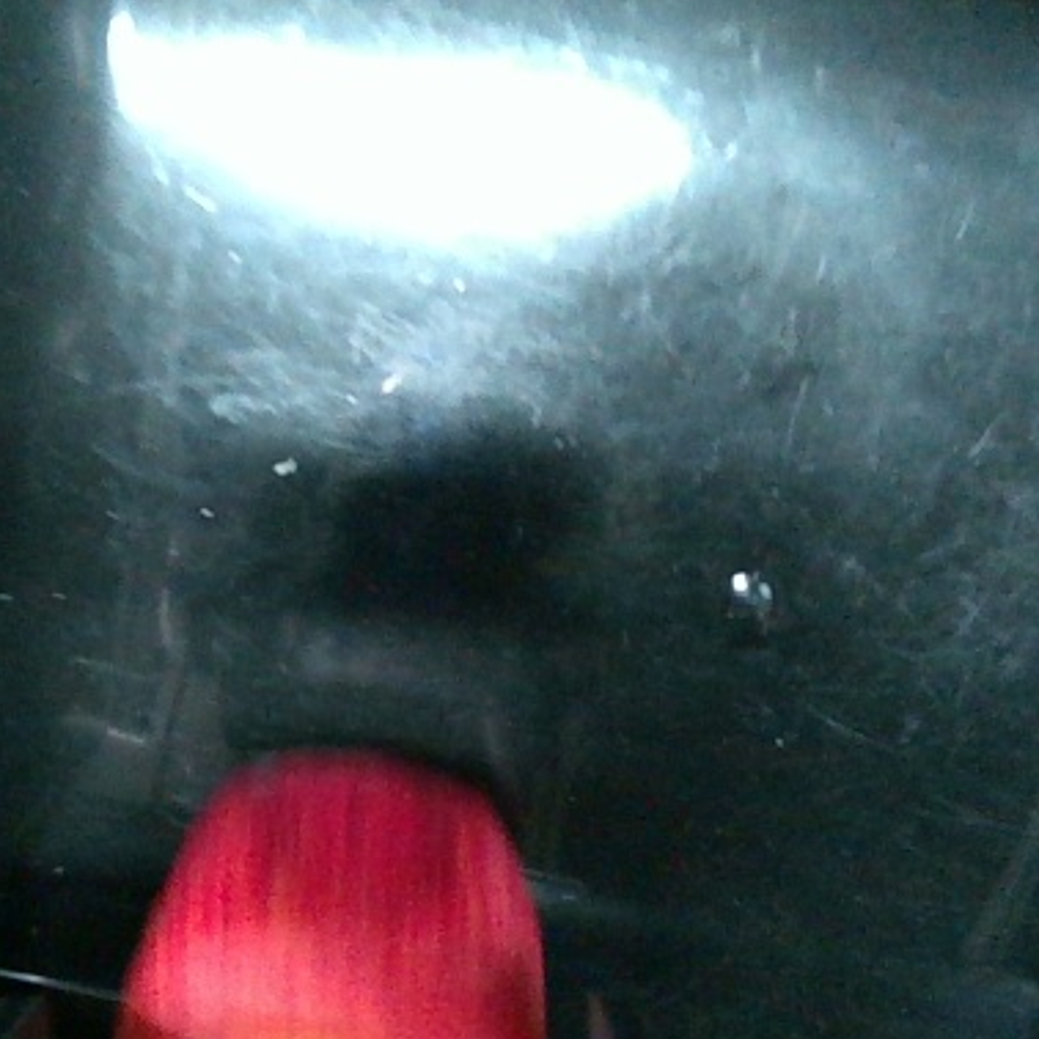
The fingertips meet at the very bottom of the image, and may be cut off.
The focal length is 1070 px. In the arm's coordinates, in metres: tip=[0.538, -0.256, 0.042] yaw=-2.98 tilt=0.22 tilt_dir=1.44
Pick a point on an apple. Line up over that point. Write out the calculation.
Apple: pixel (325, 1012)
Spot straight below the gripper: (323, 1030)
Offset right in the image ≈ 0.003 m
Offset up in the image ≈ 0.019 m
Image right, in the arm's axes = (cos(yaw), sin(yaw)) = (cos(-2.98), sin(-2.98)) = (-0.987, -0.161)
Image up, in the arm's axes = (-sin(yaw), cos(yaw)) = (0.161, -0.987)
Move = offset right × image right + offset up × image up = 0.003 × (-0.987, -0.161) + 0.019 × (0.161, -0.987) = (0.000, -0.019) m
Goal = tip + move = (0.538, -0.256) + (0.000, -0.019) = (0.538, -0.275) m
Length of the move = √(0.000² + (-0.019)²) = 0.019 m
Lined up before moving (within 0.02 m)? 0.019 < 0.02, so yes
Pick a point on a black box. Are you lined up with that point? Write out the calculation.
Black box: pixel (740, 504)
Spot straight below the gripper: (323, 1030)
Offset right in the image ≈ 0.070 m
Offset up in the image ≈ 0.073 m
Image right, in the arm's axes = (cos(yaw), sin(yaw)) = (cos(-2.98), sin(-2.98)) = (-0.987, -0.161)
Image up, in the arm's axes = (-sin(yaw), cos(yaw)) = (0.161, -0.987)
Move = offset right × image right + offset up × image up = 0.070 × (-0.987, -0.161) + 0.073 × (0.161, -0.987) = (-0.057, -0.083) m
Goal = tip + move = (0.538, -0.256) + (-0.057, -0.083) = (0.481, -0.339) m
Length of the move = √((-0.057)² + (-0.083)²) = 0.101 m
Lined up (within 0.02 m)? 0.101 ≥ 0.02, so no
